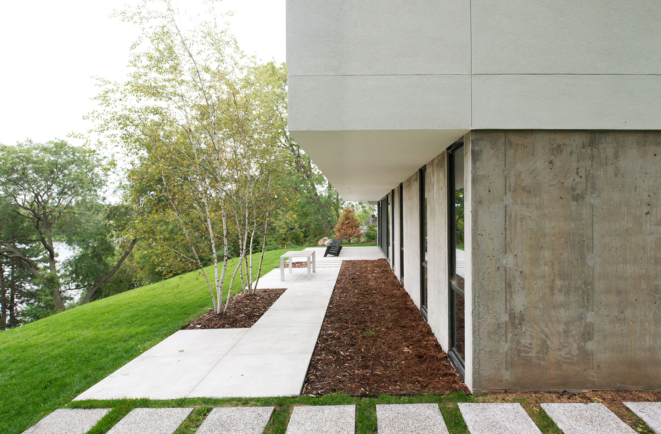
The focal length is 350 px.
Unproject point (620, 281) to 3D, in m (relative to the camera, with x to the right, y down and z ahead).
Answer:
(2.78, 0.62, 3.18)

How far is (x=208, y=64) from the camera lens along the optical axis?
619 cm

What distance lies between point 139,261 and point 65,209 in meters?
16.2

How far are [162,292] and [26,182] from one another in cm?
1437

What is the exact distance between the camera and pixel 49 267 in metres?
20.4

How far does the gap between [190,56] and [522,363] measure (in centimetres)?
637

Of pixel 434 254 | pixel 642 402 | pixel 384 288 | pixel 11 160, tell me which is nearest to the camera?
pixel 642 402

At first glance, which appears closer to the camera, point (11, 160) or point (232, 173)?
point (232, 173)

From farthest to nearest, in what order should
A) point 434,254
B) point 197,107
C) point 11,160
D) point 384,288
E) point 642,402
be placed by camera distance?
point 11,160, point 384,288, point 197,107, point 434,254, point 642,402

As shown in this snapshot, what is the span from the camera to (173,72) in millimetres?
5845

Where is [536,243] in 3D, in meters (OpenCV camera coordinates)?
(1.97, 0.25, 3.24)

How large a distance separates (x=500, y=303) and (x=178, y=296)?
25.5 ft

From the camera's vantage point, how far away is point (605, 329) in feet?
10.4

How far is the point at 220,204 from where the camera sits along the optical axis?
6613mm

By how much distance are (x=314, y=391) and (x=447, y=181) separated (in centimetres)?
286

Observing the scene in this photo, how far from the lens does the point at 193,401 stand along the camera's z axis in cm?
341

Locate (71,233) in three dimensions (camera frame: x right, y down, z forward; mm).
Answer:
(-13416, 907, 19473)

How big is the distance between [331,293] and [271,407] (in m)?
5.02

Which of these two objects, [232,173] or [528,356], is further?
[232,173]

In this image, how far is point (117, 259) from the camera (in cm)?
2306

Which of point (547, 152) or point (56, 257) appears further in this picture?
point (56, 257)

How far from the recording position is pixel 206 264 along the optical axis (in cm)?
841

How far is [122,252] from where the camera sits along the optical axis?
2225cm
